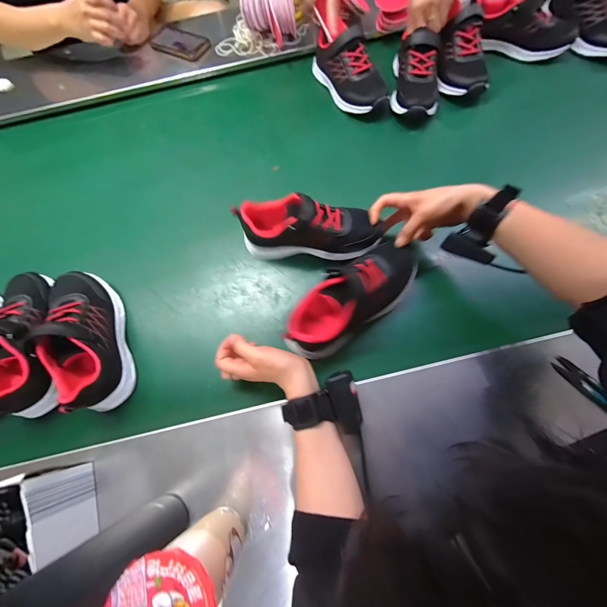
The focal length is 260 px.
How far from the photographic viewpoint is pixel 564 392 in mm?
342

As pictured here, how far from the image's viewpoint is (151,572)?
0.677 ft

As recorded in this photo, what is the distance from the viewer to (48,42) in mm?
597

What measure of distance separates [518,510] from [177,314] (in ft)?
1.641

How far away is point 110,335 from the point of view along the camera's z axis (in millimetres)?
407

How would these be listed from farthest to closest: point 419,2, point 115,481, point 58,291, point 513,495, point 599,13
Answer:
point 599,13 > point 419,2 > point 58,291 > point 115,481 > point 513,495

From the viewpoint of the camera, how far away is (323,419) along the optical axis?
0.317 metres

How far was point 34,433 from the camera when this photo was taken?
0.398 m

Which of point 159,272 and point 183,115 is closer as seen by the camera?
point 159,272

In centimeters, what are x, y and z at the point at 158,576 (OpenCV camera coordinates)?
(-11.5, 21.6, 20.5)

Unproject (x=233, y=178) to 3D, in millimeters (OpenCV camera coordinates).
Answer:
(-149, -268, 554)

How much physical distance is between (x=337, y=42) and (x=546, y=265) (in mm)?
577

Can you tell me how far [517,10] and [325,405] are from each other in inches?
34.13

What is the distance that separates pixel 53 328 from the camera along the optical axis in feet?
1.145

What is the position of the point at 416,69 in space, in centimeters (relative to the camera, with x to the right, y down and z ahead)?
(22.4, -46.2, 51.1)

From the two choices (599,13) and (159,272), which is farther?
(599,13)

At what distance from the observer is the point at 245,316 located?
437 mm

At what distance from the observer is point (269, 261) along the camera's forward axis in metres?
0.468

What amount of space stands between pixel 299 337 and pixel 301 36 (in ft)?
2.522

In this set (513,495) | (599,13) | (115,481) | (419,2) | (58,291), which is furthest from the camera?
(599,13)

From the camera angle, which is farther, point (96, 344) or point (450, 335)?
point (450, 335)

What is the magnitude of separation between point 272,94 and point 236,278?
0.486 m

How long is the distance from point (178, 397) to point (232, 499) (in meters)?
0.159
